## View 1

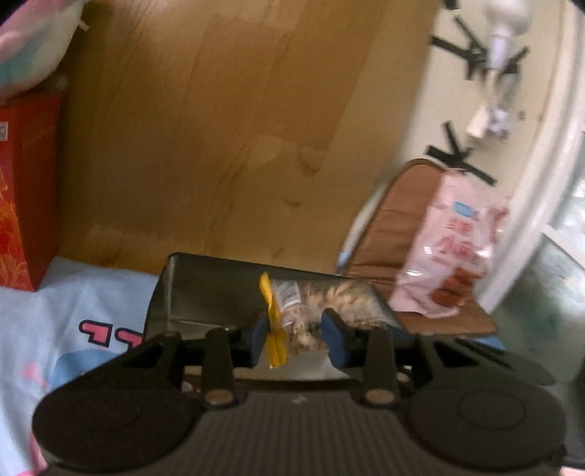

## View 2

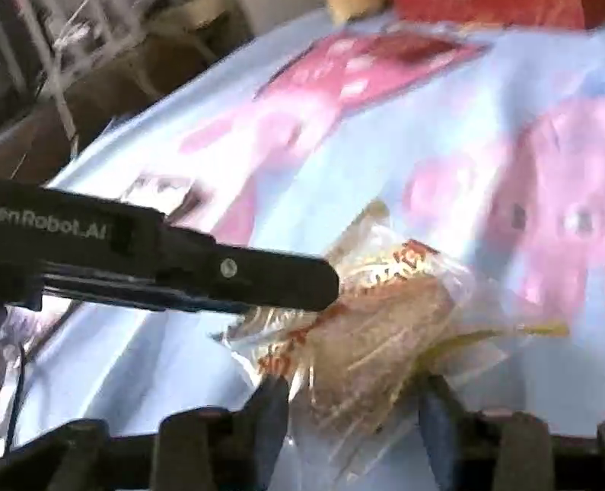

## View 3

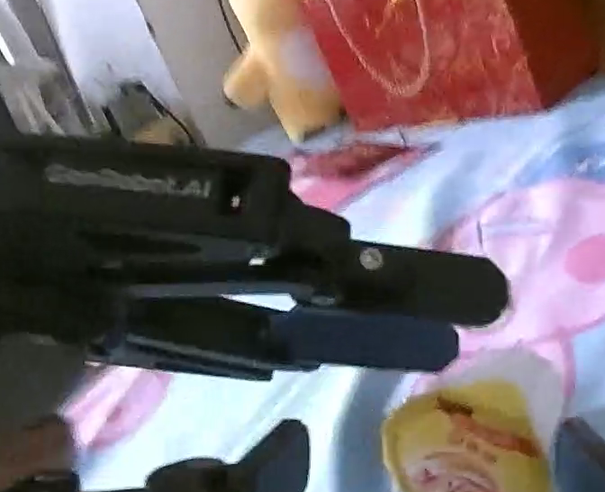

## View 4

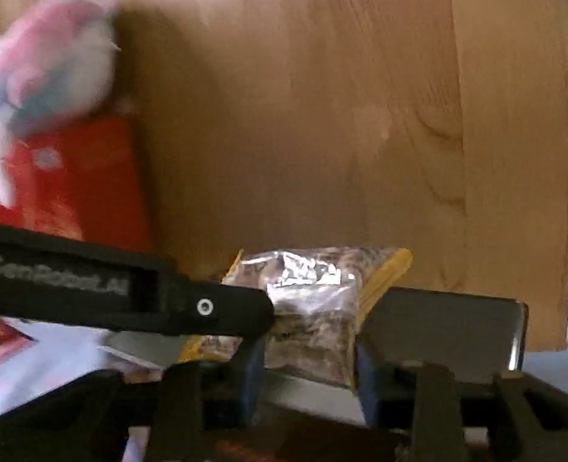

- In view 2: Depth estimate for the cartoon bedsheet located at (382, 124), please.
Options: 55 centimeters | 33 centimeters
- 33 centimeters
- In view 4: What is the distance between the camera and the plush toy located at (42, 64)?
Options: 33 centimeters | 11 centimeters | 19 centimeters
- 33 centimeters
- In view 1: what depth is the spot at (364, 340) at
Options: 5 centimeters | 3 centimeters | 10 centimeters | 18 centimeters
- 10 centimeters
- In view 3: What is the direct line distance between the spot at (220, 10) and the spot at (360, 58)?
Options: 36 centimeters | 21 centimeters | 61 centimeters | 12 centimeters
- 36 centimeters
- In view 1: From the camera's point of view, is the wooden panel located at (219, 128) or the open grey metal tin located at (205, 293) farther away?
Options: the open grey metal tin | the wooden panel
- the wooden panel
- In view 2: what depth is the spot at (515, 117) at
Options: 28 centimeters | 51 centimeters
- 28 centimeters
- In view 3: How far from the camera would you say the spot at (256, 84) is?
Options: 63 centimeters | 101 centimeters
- 63 centimeters
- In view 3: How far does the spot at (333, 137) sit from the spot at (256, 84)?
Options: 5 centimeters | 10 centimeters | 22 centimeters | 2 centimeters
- 10 centimeters
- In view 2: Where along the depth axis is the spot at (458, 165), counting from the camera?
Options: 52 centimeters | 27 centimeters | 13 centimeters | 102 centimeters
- 27 centimeters
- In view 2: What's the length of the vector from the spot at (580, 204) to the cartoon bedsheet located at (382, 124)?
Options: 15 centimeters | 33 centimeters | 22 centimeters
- 15 centimeters
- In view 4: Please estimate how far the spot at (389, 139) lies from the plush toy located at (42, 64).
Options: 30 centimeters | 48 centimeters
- 30 centimeters
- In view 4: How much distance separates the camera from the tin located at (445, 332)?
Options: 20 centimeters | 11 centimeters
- 20 centimeters
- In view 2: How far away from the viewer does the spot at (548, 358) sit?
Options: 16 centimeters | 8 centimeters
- 16 centimeters
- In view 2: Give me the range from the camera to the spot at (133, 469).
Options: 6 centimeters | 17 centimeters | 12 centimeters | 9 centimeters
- 9 centimeters
